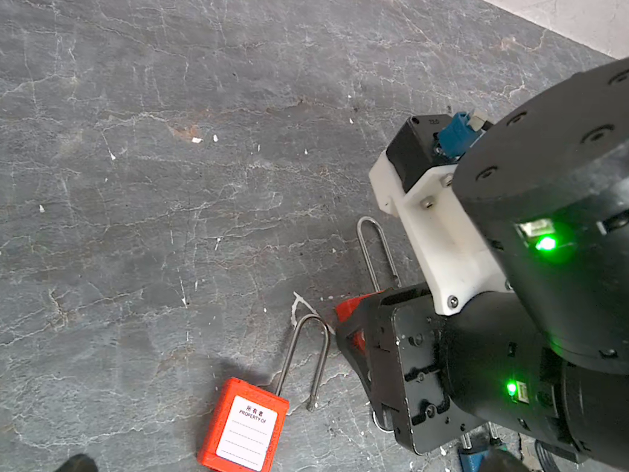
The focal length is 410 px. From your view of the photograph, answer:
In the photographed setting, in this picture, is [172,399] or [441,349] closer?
[441,349]

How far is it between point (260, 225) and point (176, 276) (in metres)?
0.069

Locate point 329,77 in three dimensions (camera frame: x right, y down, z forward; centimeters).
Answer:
(1.2, -13.1, 36.7)

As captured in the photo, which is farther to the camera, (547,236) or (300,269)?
(300,269)

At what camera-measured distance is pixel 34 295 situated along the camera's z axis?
22.1 centimetres

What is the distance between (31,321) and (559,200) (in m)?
0.250

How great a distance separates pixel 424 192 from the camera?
0.201 m

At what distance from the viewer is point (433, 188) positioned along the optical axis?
7.88 inches

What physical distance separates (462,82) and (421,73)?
52 millimetres

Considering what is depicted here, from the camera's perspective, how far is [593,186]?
9.4 cm

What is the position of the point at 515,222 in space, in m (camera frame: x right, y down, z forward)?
(0.050, -0.003, 0.107)

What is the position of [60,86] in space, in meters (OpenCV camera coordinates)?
(-0.172, -0.094, 0.267)

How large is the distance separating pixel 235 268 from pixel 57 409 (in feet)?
0.413

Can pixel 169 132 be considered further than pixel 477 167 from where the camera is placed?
Yes

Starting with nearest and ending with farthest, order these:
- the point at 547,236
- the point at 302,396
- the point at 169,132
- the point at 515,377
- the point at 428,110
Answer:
the point at 547,236
the point at 515,377
the point at 302,396
the point at 169,132
the point at 428,110

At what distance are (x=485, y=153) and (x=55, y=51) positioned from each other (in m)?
0.289

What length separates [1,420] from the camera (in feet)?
0.644

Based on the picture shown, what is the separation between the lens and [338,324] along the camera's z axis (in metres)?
0.286

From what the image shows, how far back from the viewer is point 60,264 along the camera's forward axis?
0.759ft

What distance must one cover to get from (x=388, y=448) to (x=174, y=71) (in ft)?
0.973

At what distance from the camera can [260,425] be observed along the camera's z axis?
0.745ft

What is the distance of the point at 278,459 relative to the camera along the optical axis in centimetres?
24.4

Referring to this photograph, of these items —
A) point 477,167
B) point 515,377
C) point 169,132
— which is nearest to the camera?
point 477,167
